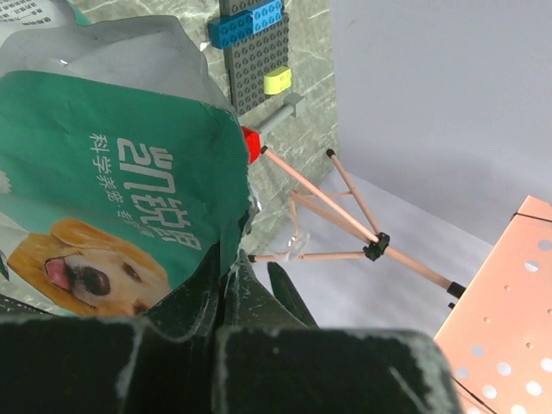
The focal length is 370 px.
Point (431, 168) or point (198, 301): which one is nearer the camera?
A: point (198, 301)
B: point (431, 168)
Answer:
A
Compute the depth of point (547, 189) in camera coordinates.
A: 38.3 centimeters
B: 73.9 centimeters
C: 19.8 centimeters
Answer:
B
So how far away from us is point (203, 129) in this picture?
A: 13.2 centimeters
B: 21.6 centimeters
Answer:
A
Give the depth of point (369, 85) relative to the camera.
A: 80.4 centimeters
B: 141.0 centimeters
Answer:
A
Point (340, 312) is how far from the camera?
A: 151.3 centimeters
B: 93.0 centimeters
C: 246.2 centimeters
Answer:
B
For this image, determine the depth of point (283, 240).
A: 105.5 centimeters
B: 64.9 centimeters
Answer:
A
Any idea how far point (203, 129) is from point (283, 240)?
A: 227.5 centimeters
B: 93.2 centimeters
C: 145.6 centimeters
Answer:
B
